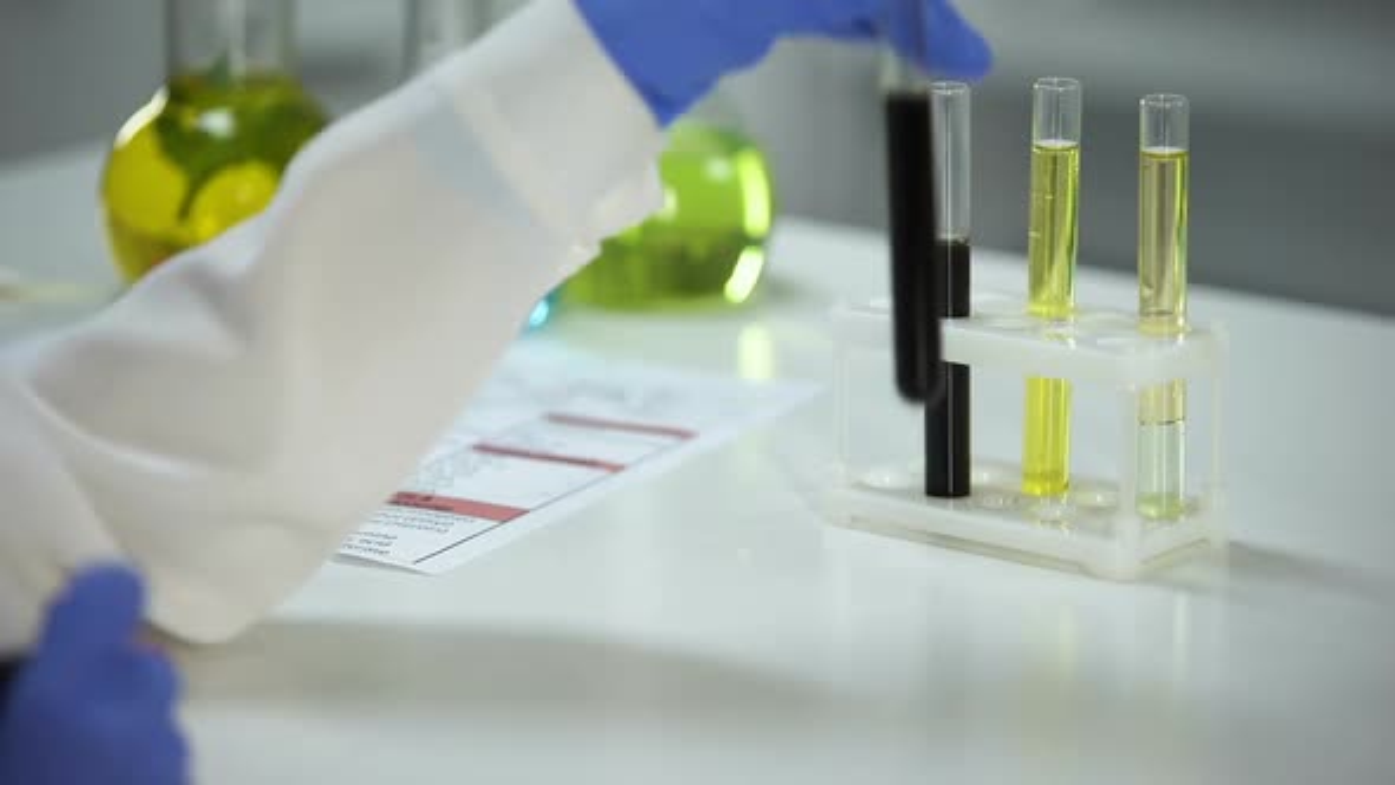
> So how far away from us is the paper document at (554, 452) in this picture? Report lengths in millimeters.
~1230 mm
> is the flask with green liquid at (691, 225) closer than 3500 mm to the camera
Yes
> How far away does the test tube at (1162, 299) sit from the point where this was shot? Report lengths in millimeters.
~1084 mm
